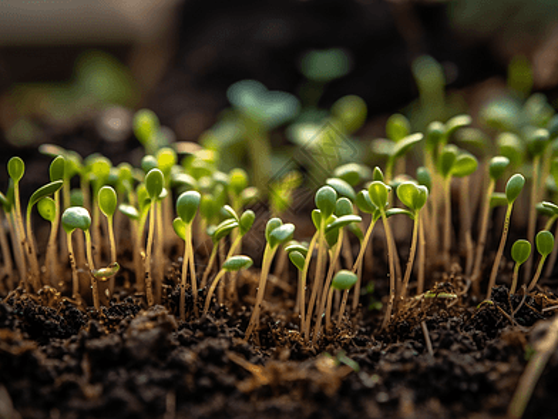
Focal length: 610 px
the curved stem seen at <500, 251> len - 0.03 m
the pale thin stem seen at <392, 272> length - 0.03 m
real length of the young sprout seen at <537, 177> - 0.04 m
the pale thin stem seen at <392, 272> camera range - 0.17 m
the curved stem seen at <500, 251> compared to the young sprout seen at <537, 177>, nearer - the curved stem
